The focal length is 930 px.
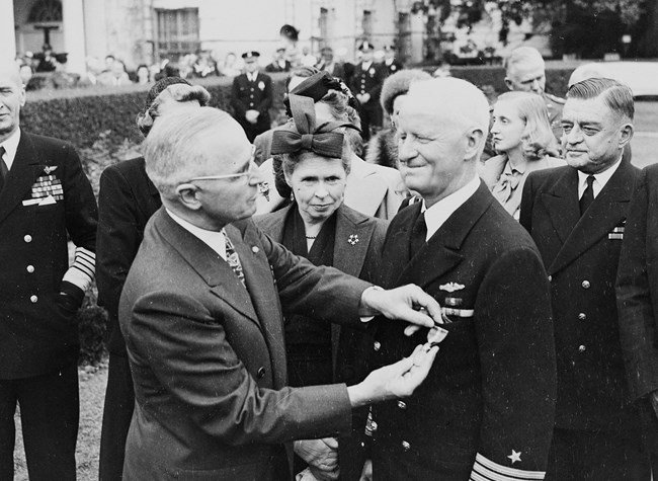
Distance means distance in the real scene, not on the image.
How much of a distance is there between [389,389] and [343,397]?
145 mm

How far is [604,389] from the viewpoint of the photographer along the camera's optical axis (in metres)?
3.65

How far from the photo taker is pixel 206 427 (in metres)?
2.57

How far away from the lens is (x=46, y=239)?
4324mm

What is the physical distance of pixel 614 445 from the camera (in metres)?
3.66

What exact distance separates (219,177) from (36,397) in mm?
2256

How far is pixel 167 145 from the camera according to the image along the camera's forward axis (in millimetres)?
2600

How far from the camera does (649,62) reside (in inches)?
1292

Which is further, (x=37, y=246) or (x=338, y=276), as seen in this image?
(x=37, y=246)

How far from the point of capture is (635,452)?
145 inches

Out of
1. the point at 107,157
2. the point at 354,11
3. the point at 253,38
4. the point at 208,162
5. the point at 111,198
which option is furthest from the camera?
the point at 354,11

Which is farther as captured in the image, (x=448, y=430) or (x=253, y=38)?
(x=253, y=38)

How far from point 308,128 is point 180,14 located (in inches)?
1230

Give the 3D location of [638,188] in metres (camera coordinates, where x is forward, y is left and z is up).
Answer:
(3.37, -1.12, 0.19)

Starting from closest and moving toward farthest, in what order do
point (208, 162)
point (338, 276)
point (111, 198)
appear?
point (208, 162), point (338, 276), point (111, 198)

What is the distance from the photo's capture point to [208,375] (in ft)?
8.24

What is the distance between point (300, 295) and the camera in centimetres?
313

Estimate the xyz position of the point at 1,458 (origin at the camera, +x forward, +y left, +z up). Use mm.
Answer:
(4379, 1541, -1024)

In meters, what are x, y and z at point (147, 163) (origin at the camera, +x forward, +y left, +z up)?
(2.68, 0.52, 0.22)

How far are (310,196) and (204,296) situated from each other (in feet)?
3.75

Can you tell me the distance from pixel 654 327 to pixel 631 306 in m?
0.11

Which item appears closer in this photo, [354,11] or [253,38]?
[253,38]

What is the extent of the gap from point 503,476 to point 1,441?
8.82ft
